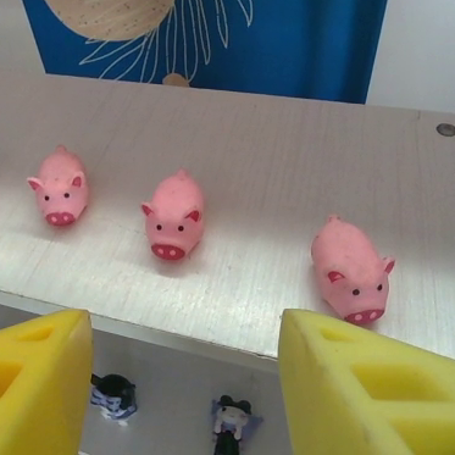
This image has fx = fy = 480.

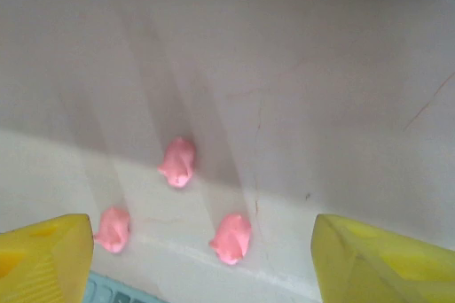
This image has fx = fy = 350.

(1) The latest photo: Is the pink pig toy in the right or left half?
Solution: Left.
